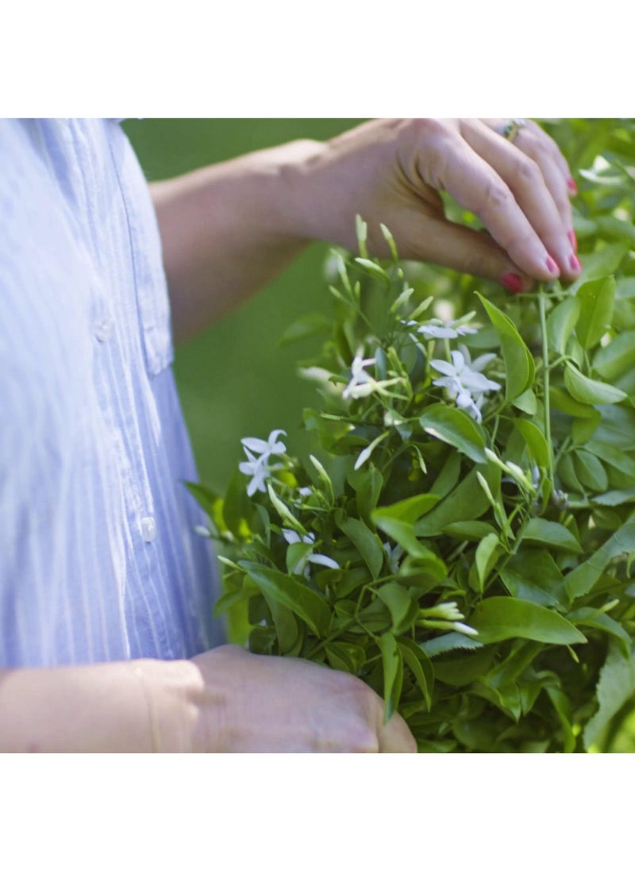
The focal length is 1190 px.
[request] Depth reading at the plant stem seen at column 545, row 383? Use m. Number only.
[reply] 0.556
